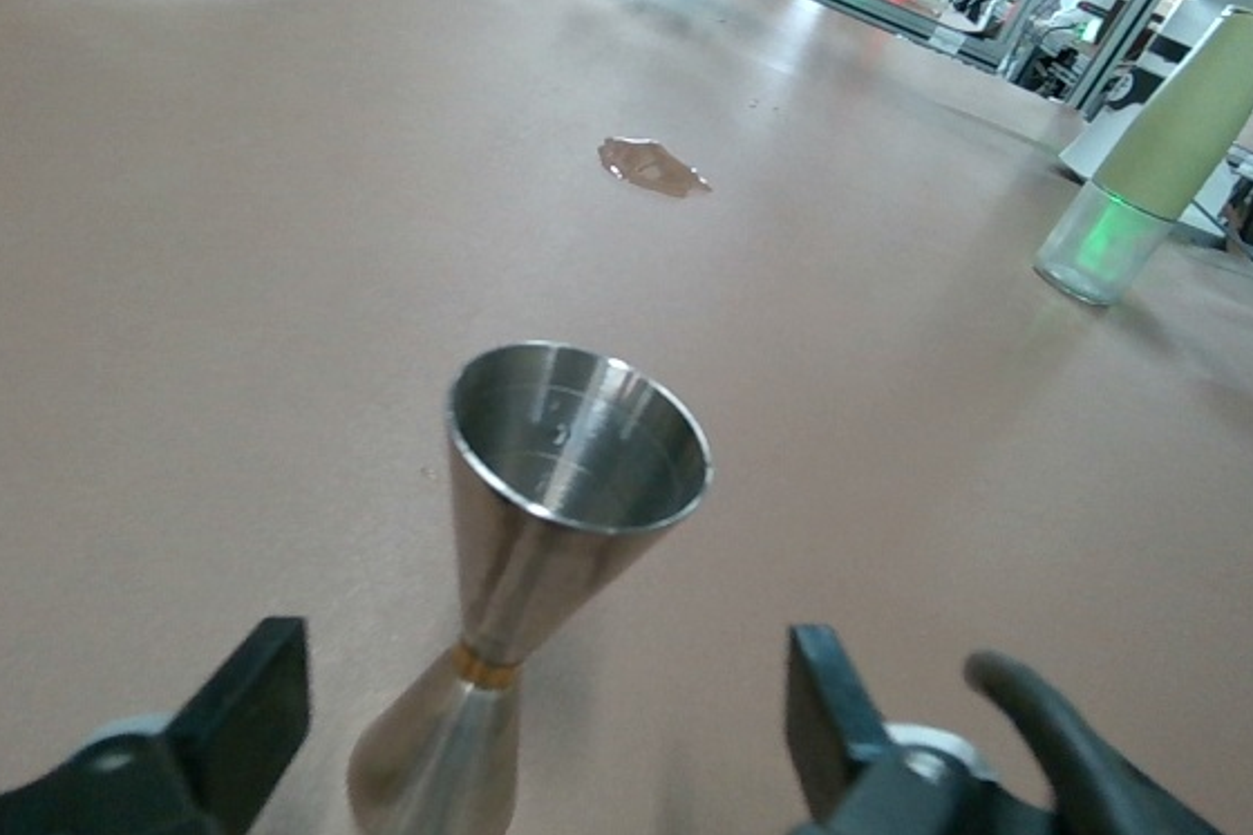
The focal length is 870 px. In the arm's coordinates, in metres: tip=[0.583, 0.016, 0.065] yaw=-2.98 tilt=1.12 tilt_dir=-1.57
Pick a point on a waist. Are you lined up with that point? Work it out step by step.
Waist: at (482, 661)
Going straight down, the gripper lands at: (547, 671)
Offset right in the picture ~ -0.011 m
Offset up in the picture ~ 0.010 m
Picture right, in the arm's axes = (cos(yaw), sin(yaw)) = (cos(-2.98), sin(-2.98)) = (-0.987, -0.161)
Picture up, in the arm's axes = (-sin(yaw), cos(yaw)) = (0.161, -0.987)
Move = offset right * picture right + offset up * picture up = -0.011 * (-0.987, -0.161) + 0.010 * (0.161, -0.987) = (0.012, -0.008) m
Target = tip + move = (0.583, 0.016) + (0.012, -0.008) = (0.595, 0.008) m
Length of the move = sqrt(0.012**2 + (-0.008)**2) = 0.014 m
Lined up (within 0.02 m)? 0.014 < 0.02, so yes
